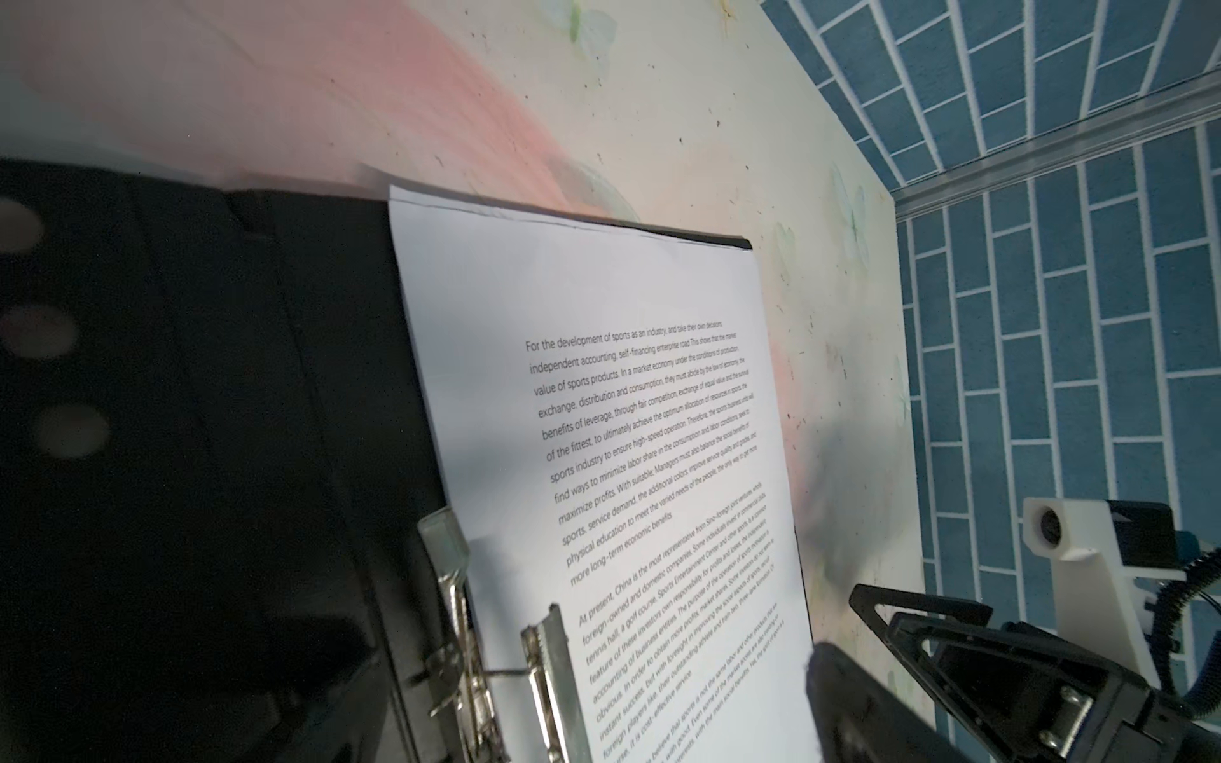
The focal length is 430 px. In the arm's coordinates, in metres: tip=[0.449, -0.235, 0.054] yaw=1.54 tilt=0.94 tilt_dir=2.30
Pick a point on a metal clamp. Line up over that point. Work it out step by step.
Metal clamp: pixel (549, 681)
Where the gripper would land: (495, 619)
Error right in the image ≈ 0.021 m
Error up in the image ≈ -0.021 m
Image right, in the arm's axes = (cos(yaw), sin(yaw)) = (cos(1.54), sin(1.54)) = (0.031, 1.000)
Image up, in the arm's axes = (-sin(yaw), cos(yaw)) = (-1.000, 0.031)
Move = error right · image right + error up · image up = 0.021 · (0.031, 1.000) + (-0.021) · (-1.000, 0.031) = (0.022, 0.020) m
Target = tip + move = (0.449, -0.235) + (0.022, 0.020) = (0.471, -0.215) m
Length of the move = √(0.022² + 0.020²) = 0.030 m
Lined up before the move (within 0.02 m)? 0.030 ≥ 0.02, so no
